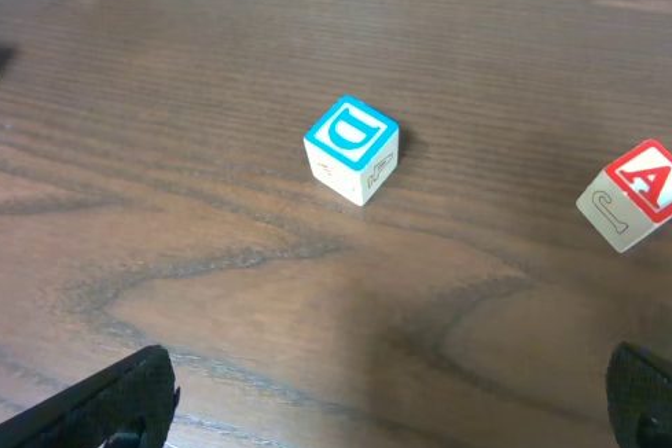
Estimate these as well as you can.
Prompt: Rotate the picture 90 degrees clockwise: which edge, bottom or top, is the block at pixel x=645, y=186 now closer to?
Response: bottom

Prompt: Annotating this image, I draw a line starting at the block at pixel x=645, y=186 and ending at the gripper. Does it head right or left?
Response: left

